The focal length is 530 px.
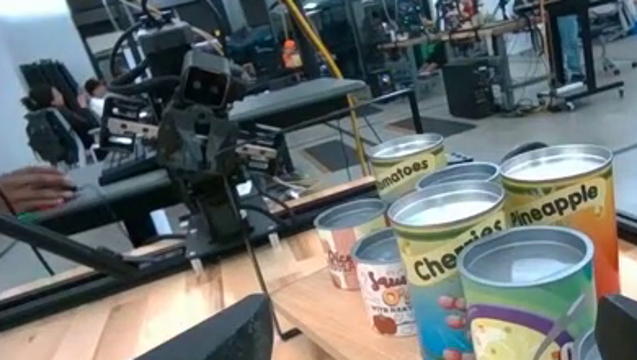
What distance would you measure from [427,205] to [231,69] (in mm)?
375

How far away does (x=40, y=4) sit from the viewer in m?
4.687

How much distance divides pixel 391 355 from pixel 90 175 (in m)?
1.083

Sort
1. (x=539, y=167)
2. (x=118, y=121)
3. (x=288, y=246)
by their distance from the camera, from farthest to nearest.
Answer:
(x=288, y=246) → (x=118, y=121) → (x=539, y=167)

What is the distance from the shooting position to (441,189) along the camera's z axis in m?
0.313

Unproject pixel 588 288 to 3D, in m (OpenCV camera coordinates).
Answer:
(0.120, 0.048, 0.219)

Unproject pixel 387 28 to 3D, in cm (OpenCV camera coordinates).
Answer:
(62.8, -133.2, 477.9)

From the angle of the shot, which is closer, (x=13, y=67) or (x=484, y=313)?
(x=484, y=313)

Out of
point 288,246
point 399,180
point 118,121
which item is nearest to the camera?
point 399,180

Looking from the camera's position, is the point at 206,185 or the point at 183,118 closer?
the point at 183,118

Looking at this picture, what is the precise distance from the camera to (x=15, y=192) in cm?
89.0

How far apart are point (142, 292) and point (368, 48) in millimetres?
4360

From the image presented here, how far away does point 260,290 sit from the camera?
612mm

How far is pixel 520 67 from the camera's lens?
4.693m

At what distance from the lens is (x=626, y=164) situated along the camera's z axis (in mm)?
2916

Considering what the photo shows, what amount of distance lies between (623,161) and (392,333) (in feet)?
10.323

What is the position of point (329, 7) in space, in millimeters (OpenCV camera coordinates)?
(110, -1478, 4737)

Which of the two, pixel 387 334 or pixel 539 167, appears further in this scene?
pixel 387 334

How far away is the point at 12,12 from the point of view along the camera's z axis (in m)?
4.669

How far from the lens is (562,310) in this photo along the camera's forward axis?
216mm

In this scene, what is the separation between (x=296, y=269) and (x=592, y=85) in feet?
14.510

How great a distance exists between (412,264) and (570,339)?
0.095 meters

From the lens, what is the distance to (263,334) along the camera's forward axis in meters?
0.099
